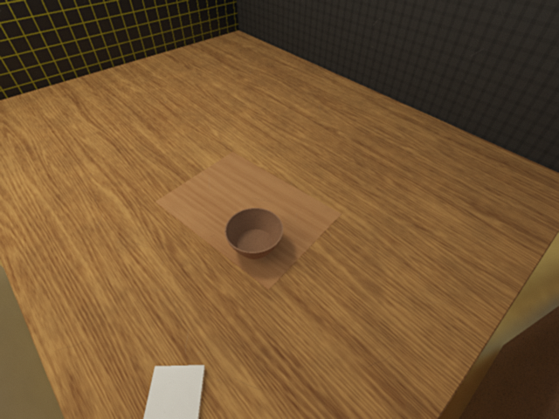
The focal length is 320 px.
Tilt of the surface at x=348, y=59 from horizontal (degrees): 90
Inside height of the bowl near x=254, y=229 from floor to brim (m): 0.04
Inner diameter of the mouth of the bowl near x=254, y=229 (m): 0.09
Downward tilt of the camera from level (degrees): 47
